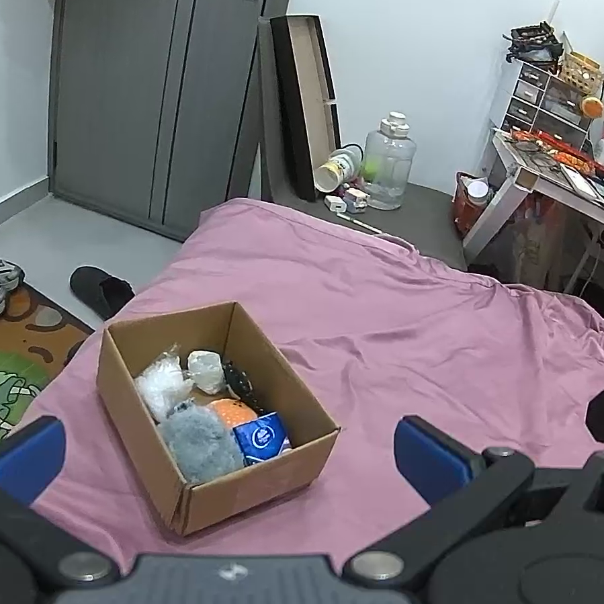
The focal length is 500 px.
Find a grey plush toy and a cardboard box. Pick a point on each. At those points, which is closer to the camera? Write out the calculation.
Grey plush toy: pixel (203, 445), depth ~ 41.3 cm
Cardboard box: pixel (225, 330), depth ~ 58.5 cm
Compare the depths: 41.3 < 58.5
Closer: grey plush toy
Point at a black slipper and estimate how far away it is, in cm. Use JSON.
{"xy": [95, 287], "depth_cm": 134.5}
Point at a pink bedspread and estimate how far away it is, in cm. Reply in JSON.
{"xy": [390, 333], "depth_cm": 69.4}
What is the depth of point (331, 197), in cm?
111.2
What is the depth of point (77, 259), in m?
1.551
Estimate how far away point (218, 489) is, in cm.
38.5
